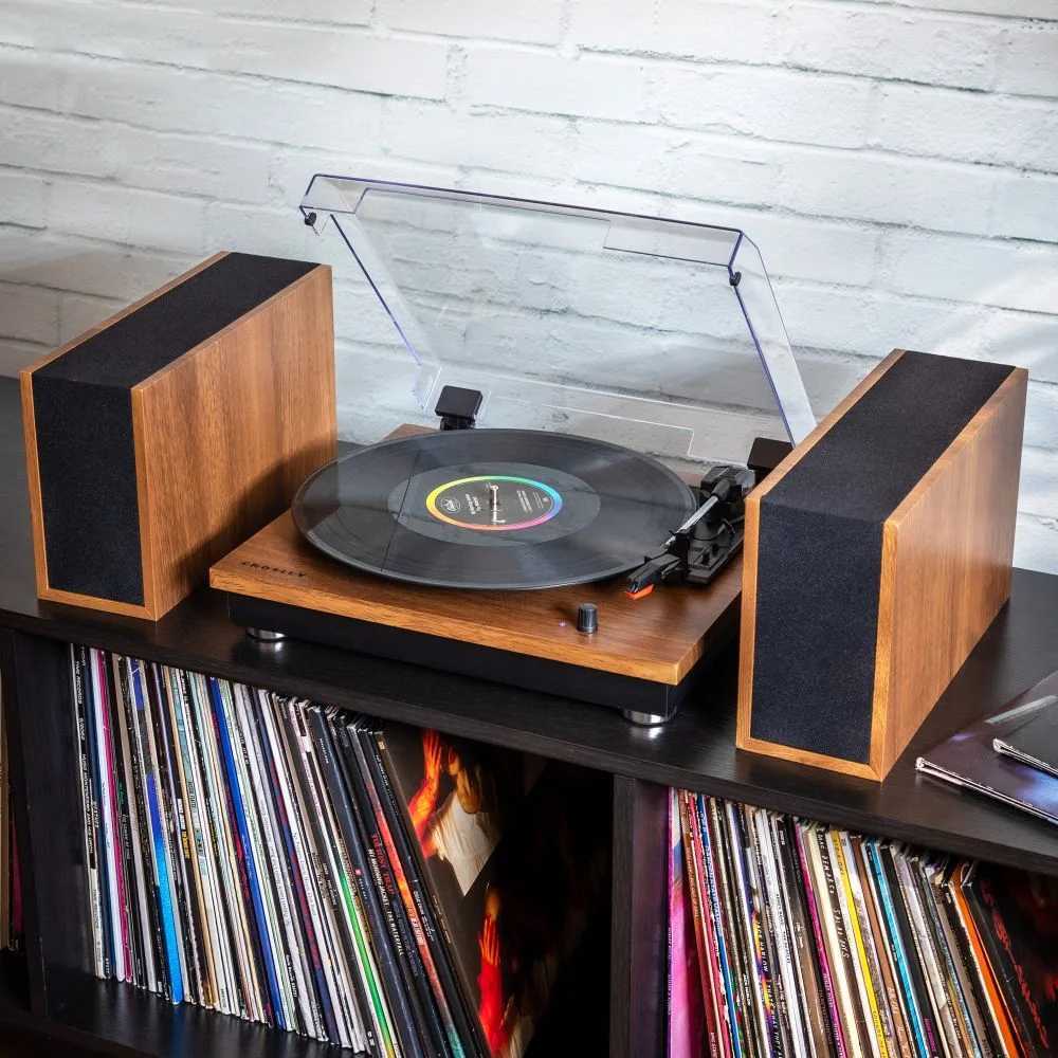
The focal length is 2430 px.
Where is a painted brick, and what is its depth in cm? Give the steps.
Pixel: (889, 189)
Endpoints: (781, 179), (990, 200)
Apparent span = √((990 - 781)² + (200 - 179)²) = 210 px
Real span ≈ 18.1 cm
Distance from the camera = focal length × real span / apparent span = 2430 × 18.1 / 210 = 209.4 cm
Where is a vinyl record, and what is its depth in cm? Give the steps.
Pixel: (493, 509)
Endpoints: (293, 509), (693, 509)
Apparent span = 693 - 293 = 400 px
Real span ≈ 31.7 cm
Distance from the camera = focal length × real span / apparent span = 2430 × 31.7 / 400 = 192.6 cm
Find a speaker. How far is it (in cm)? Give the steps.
Pixel: (877, 560)
Endpoints: (791, 760), (966, 360)
Apparent span = √((966 - 791)² + (760 - 360)²) = 437 px
Real span ≈ 31.4 cm
Distance from the camera = focal length × real span / apparent span = 2430 × 31.4 / 437 = 174.6 cm
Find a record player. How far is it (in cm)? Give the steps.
Pixel: (532, 445)
Endpoints: (376, 653), (701, 225)
Apparent span = √((701 - 376)² + (653 - 225)²) = 537 px
Real span ≈ 42.6 cm
Distance from the camera = focal length × real span / apparent span = 2430 × 42.6 / 537 = 192.8 cm
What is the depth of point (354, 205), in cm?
196.9
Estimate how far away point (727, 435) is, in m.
1.968
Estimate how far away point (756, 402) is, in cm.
193.0
